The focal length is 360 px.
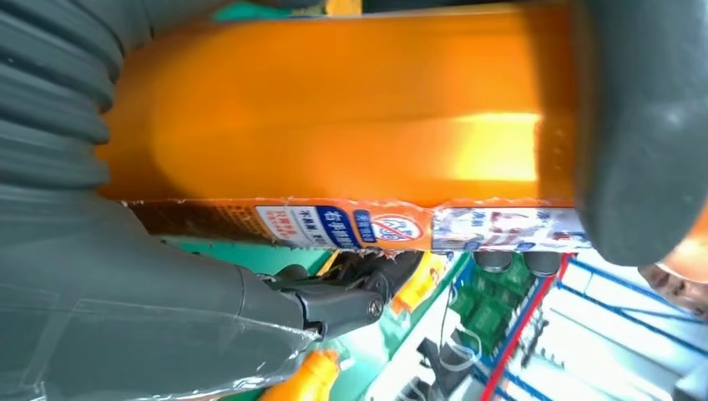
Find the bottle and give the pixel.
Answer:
(333, 116)

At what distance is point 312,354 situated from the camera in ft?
1.515

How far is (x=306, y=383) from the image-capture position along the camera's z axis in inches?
17.24
